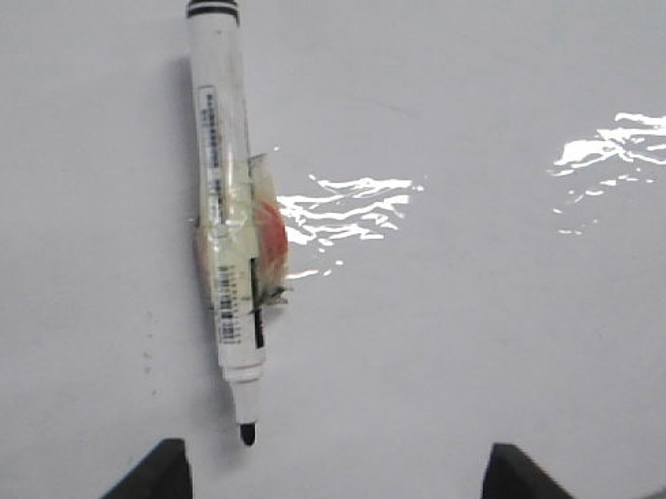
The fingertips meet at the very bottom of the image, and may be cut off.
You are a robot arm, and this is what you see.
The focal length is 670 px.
- in gripper frame, up/down to the marker at (227, 232) (inches)? Answer in a sentence.
- The up/down offset of the marker at (227, 232) from the tool axis, in the gripper's frame, is 0.8 inches up.
- need to line the fingers up with the marker at (227, 232), which way, left or right? Answer in a sentence.
- To bring the tool in line with the marker at (227, 232), nudge it left.
